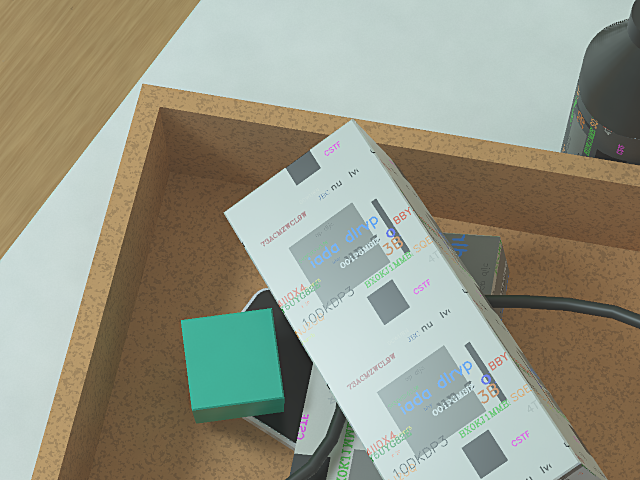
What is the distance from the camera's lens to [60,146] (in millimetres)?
1744

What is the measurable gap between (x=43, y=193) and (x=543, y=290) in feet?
2.816

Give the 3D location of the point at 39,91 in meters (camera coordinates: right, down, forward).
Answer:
(-0.286, -0.151, 1.773)

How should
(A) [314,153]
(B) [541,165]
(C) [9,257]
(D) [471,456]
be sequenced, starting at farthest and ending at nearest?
(C) [9,257]
(B) [541,165]
(A) [314,153]
(D) [471,456]

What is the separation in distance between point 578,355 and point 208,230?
217 mm

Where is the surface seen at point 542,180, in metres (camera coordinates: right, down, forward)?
(0.118, -0.032, 0.924)

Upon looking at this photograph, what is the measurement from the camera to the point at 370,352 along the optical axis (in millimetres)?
806

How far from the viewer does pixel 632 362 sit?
0.943 metres

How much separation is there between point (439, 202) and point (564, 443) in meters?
0.238

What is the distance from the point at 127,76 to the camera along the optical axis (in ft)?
5.844

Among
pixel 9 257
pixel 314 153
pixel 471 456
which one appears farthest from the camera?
pixel 9 257

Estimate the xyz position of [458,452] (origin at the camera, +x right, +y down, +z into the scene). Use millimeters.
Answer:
(62, 95, 776)

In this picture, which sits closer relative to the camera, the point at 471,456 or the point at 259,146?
the point at 471,456

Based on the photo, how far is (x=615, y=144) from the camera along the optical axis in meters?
0.907

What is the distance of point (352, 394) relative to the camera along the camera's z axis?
80.3 cm

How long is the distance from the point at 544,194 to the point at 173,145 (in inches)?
8.14

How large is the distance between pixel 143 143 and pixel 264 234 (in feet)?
0.373

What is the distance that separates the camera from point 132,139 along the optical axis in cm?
92.4

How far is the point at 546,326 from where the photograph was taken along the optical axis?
3.127ft

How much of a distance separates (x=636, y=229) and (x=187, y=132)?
25.1cm

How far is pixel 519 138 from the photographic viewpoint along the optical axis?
1.010 metres

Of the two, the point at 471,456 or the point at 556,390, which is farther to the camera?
the point at 556,390
